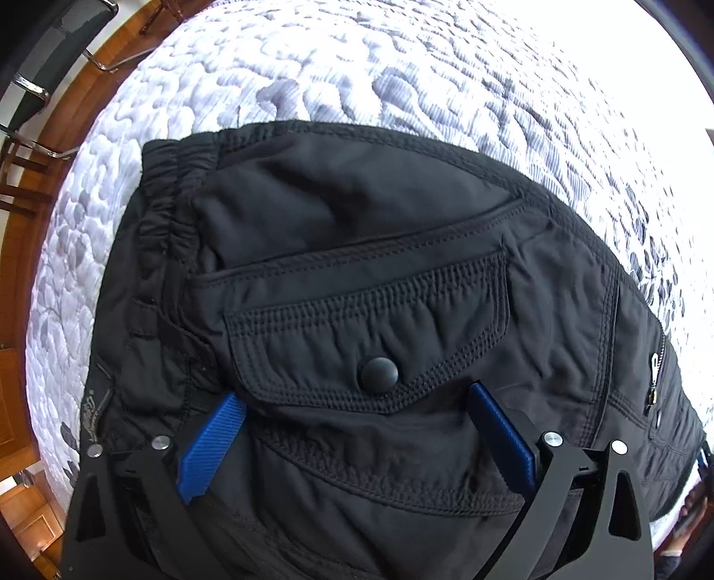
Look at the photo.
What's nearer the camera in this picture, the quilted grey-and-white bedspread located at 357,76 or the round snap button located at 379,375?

round snap button

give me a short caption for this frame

Black garment under a gripper

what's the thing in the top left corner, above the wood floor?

It looks like a black chair with shiny metal parts.

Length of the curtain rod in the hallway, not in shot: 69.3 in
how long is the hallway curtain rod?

The hallway curtain rod is 69.3 in long.

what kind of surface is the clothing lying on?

It's lying on a pale, quilted cover with a bumpy texture.

